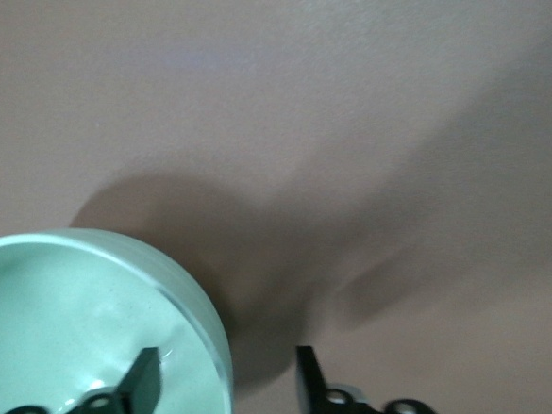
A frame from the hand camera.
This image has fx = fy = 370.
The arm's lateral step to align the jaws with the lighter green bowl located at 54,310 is 0.08 meters to the left.
